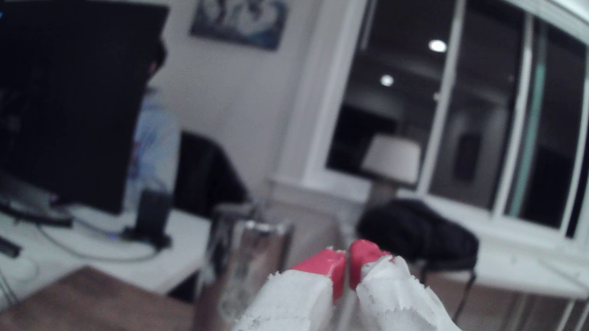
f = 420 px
<question>Point column 39, row 16 further away than point column 171, row 79?</question>
<answer>no</answer>
<question>Report the point-to-point distance between point column 171, row 79 and point column 356, row 89. No need to be exact. Write numbers in words.</question>
<answer>sixty-eight centimetres</answer>
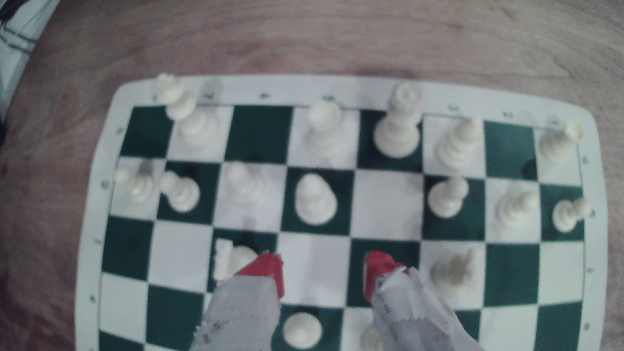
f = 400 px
<question>Point column 484, row 100 further away than point column 447, row 264?</question>
<answer>yes</answer>
<question>Report the point-to-point distance between point column 180, row 178 and point column 484, row 100. No need to be exact. Write numbers in words.</question>
<answer>nineteen centimetres</answer>
